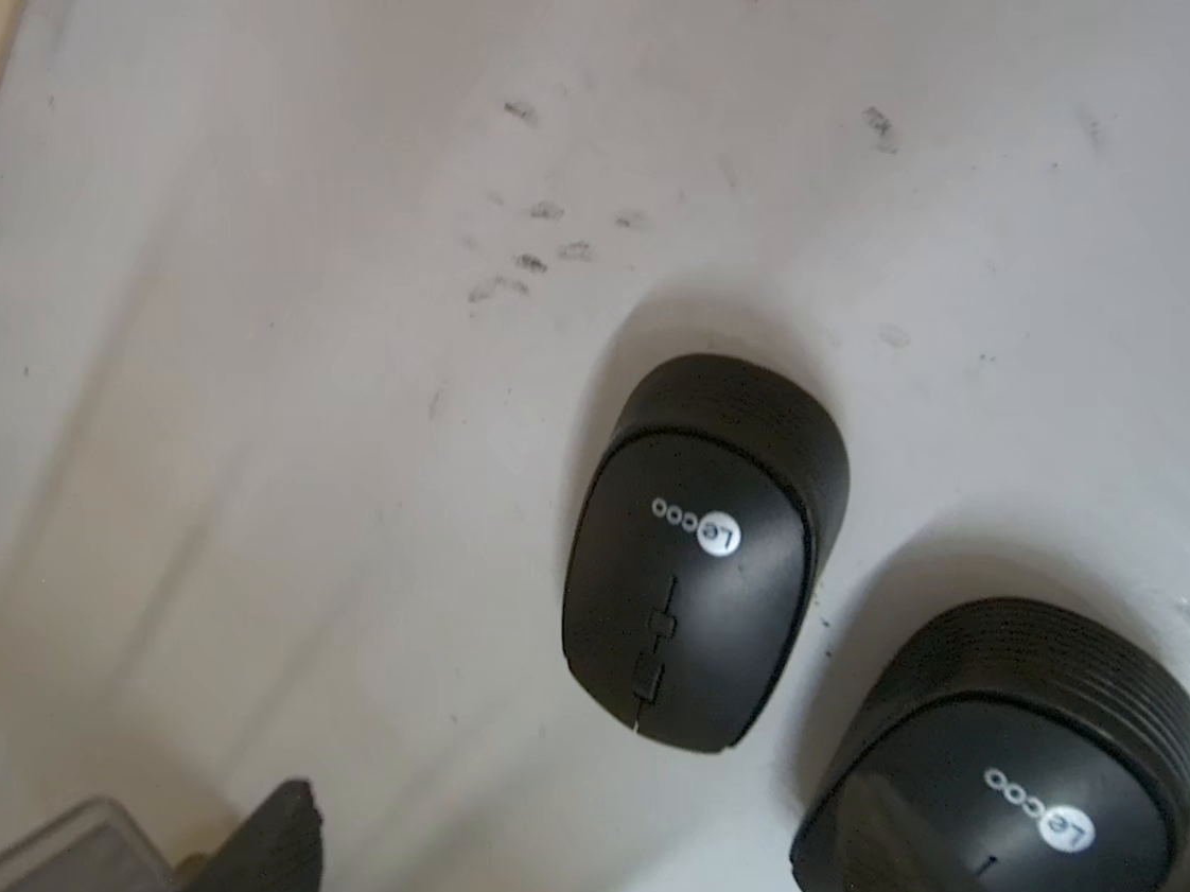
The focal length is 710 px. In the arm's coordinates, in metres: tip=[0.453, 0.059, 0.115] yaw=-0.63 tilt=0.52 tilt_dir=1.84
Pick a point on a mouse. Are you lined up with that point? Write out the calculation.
Mouse: pixel (704, 557)
Spot straight below the gripper: (705, 609)
Gap right in the picture ≈ 0.000 m
Gap up in the picture ≈ 0.012 m
Picture right, in the arm's axes = (cos(yaw), sin(yaw)) = (cos(-0.63), sin(-0.63)) = (0.808, -0.589)
Picture up, in the arm's axes = (-sin(yaw), cos(yaw)) = (0.589, 0.808)
Move = gap right × picture right + gap up × picture up = 0.000 × (0.808, -0.589) + 0.012 × (0.589, 0.808) = (0.007, 0.010) m
New position = tip + move = (0.453, 0.059) + (0.007, 0.010) = (0.460, 0.069) m
Length of the move = √(0.007² + 0.010²) = 0.012 m
Lined up (within 0.02 m)? 0.012 < 0.02, so yes
